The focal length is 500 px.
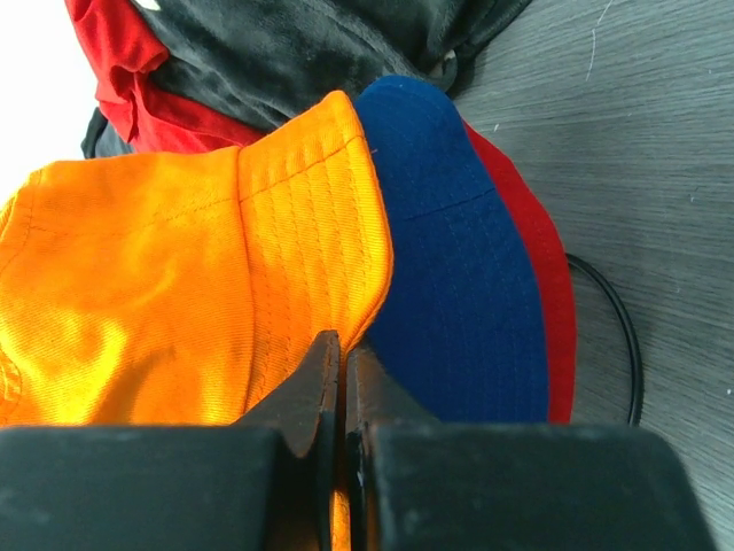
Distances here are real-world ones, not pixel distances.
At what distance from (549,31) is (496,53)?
55 millimetres

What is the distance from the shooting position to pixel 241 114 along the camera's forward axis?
42.7cm

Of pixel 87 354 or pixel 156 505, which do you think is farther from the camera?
pixel 87 354

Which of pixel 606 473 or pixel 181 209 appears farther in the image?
pixel 181 209

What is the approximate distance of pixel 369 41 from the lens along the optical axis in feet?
1.140

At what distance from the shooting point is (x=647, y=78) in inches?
9.75

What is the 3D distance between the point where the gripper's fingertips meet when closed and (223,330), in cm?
3.5

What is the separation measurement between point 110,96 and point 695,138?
0.501 meters

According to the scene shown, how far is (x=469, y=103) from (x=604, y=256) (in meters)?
0.186

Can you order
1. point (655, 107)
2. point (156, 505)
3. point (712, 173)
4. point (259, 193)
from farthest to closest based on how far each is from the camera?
point (655, 107) → point (712, 173) → point (259, 193) → point (156, 505)

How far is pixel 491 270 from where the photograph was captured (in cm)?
15.9

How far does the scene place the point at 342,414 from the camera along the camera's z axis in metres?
0.093

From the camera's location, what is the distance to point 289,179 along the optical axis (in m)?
0.157

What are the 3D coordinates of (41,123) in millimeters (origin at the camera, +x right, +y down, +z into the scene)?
(-477, -223, 709)

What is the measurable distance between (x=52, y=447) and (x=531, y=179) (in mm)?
319

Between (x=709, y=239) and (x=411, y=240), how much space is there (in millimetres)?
141

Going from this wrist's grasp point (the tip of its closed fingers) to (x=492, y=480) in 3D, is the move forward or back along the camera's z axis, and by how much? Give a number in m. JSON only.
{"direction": "back", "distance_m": 0.117}

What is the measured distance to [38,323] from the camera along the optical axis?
0.139 meters

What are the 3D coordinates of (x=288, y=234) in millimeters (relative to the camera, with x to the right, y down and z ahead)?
(-24, -12, 151)

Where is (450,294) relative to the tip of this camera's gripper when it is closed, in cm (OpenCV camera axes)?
(3.3, -1.4, 0.6)

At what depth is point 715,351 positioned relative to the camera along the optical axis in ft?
0.669

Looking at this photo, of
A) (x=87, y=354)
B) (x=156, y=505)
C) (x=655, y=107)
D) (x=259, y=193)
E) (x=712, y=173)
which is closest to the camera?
(x=156, y=505)

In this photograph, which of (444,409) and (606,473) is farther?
(444,409)

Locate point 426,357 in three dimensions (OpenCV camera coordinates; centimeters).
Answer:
(1.8, 2.5, 14.9)

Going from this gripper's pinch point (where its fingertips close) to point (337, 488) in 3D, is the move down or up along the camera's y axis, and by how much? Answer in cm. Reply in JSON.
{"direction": "down", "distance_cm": 2.1}

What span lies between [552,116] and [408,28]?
0.397 feet

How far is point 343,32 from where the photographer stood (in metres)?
0.350
